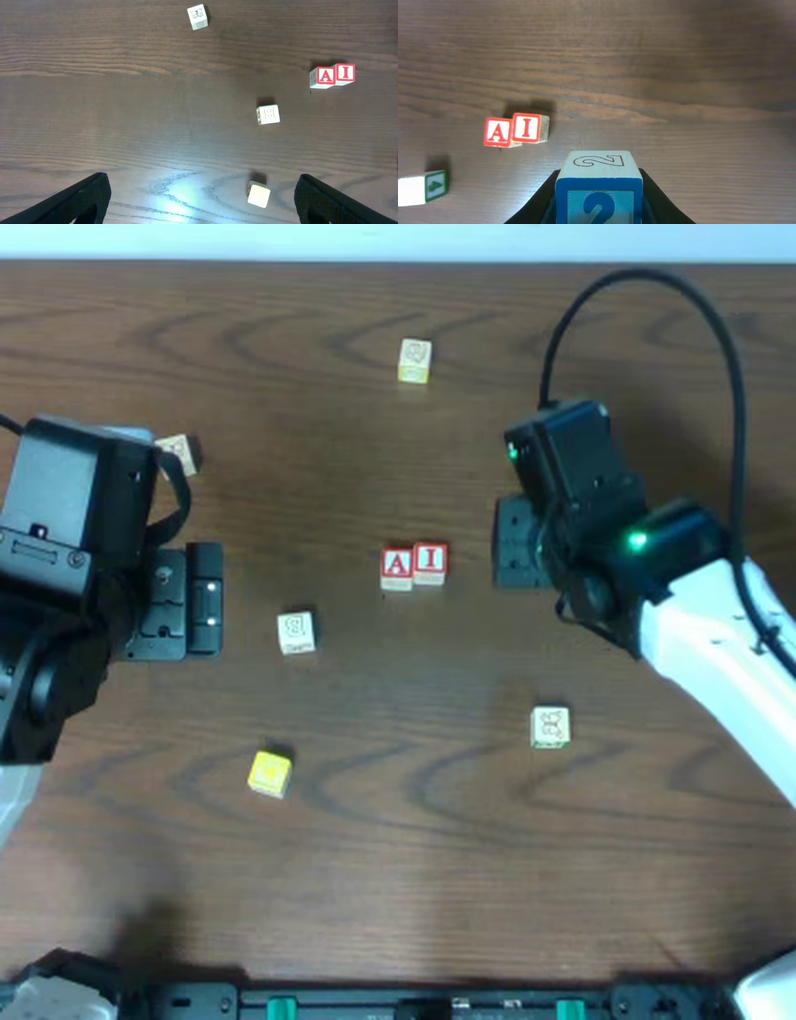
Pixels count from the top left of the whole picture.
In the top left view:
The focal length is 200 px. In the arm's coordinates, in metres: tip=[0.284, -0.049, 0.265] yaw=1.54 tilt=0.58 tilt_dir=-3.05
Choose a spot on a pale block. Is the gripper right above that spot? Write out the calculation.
Pale block: at (259, 193)
Where the gripper would land: (211, 148)
Offset right in the picture ≈ 0.080 m
Offset up in the picture ≈ -0.068 m
Picture right, in the arm's axes = (cos(yaw), sin(yaw)) = (cos(1.54), sin(1.54)) = (0.031, 1.000)
Picture up, in the arm's axes = (-sin(yaw), cos(yaw)) = (-1.000, 0.031)
Move = offset right · picture right + offset up · picture up = 0.080 · (0.031, 1.000) + (-0.068) · (-1.000, 0.031) = (0.070, 0.078) m
Goal = tip + move = (0.284, -0.049) + (0.070, 0.078) = (0.354, 0.029) m
Length of the move = √(0.070² + 0.078²) = 0.105 m
Lined up (within 0.02 m)? 0.105 ≥ 0.02, so no
